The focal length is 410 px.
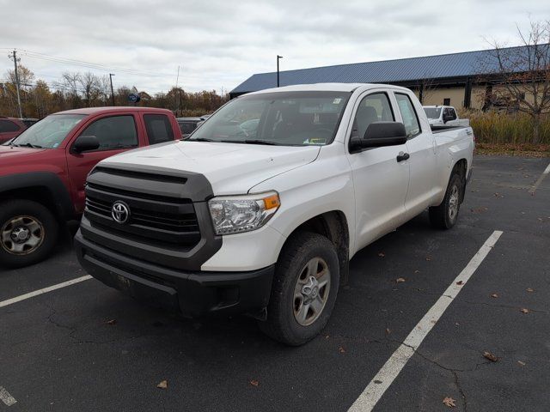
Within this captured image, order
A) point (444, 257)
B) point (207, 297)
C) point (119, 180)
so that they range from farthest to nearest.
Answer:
1. point (444, 257)
2. point (119, 180)
3. point (207, 297)

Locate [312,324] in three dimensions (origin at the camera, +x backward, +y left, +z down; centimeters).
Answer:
(-316, -29, 92)

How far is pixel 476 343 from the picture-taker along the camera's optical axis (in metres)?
3.16

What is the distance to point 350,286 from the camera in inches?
167

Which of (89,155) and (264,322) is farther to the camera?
(89,155)

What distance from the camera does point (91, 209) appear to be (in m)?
3.25

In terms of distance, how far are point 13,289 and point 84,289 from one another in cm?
75

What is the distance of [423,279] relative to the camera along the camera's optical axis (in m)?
4.38

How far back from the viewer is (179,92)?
51.2 meters

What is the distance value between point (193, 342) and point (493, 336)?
7.77 ft

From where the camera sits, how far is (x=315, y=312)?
321cm

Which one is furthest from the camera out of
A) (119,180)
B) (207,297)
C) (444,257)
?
(444,257)

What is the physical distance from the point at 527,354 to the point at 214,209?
2516 millimetres

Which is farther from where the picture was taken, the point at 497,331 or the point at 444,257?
the point at 444,257

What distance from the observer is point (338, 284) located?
11.0 feet

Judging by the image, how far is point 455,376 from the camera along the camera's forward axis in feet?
9.11

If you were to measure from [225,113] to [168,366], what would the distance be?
260 cm

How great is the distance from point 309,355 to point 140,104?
56.5 metres

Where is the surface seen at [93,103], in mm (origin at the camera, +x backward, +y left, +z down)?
(-58906, 26082, -14737)

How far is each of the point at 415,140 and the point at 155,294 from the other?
338cm

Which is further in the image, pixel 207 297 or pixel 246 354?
pixel 246 354

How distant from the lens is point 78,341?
3.25 m

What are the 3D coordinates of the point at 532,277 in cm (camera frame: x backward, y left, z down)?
(-439, -275, 77)
